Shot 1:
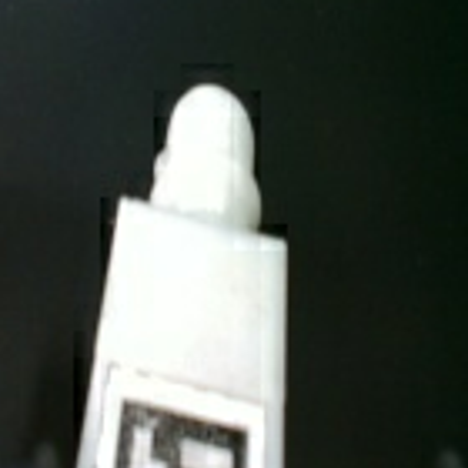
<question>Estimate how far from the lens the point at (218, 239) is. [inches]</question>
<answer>roughly 3.6 inches</answer>
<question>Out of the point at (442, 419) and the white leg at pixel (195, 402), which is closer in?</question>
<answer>the white leg at pixel (195, 402)</answer>
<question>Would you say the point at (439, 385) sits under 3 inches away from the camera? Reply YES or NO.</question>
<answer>NO</answer>
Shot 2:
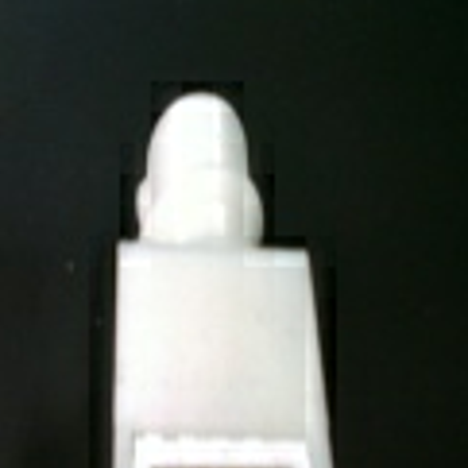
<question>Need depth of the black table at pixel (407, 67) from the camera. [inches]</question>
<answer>roughly 6.7 inches</answer>
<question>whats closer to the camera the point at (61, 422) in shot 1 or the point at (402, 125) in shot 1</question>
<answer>the point at (61, 422) in shot 1</answer>
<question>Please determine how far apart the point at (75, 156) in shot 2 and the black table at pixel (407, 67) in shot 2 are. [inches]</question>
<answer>roughly 3.6 inches</answer>
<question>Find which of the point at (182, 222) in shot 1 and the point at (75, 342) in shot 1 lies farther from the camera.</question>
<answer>the point at (75, 342) in shot 1</answer>
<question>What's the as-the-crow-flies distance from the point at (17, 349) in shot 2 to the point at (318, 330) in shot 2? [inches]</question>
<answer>roughly 2.5 inches</answer>
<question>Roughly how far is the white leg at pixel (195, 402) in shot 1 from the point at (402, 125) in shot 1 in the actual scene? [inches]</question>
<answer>roughly 3.9 inches</answer>
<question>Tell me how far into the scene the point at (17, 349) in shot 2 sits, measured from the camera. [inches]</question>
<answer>roughly 4.6 inches</answer>
